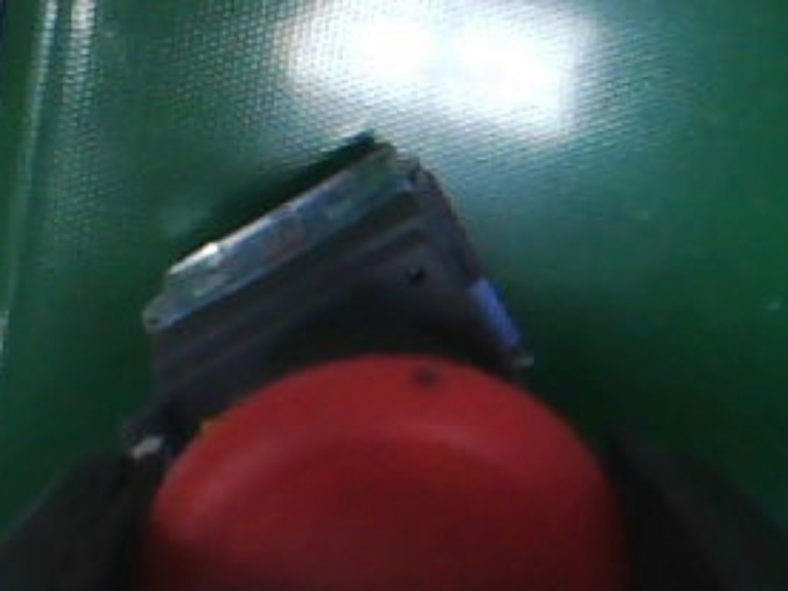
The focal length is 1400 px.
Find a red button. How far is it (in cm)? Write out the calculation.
Position in the image: (384, 546)
Edge pixels: (144, 588), (620, 588)
Apparent span = 620 - 144 = 476 px
Actual span: about 3.9 cm
Distance from the camera = focal length * actual span / apparent span = 1400 * 3.9 / 476 = 11.5 cm
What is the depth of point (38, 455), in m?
0.186
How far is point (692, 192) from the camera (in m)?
0.190
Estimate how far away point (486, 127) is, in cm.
18.5
